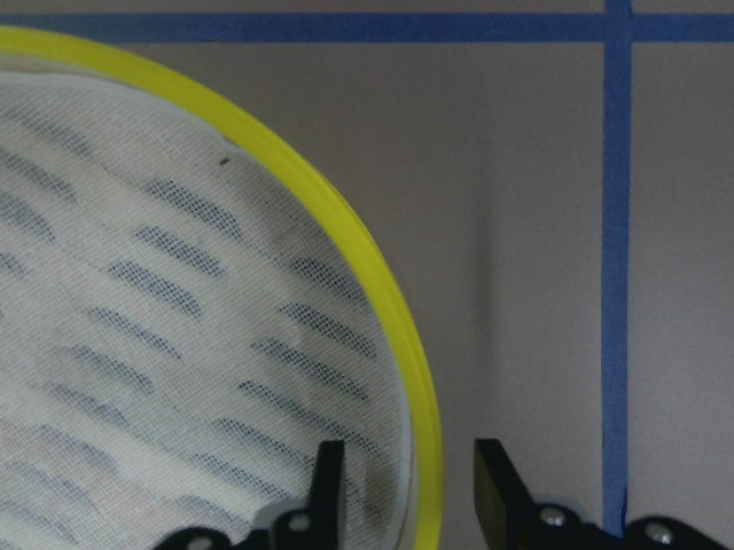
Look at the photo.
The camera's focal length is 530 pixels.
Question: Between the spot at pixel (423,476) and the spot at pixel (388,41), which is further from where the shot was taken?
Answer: The spot at pixel (388,41), by depth.

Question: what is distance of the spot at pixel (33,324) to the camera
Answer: Estimated at 17.9 centimeters.

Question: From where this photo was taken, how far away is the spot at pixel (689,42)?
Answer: 18.5 centimeters from the camera.

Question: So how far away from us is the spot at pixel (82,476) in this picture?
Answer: Looks like 18.3 centimeters.

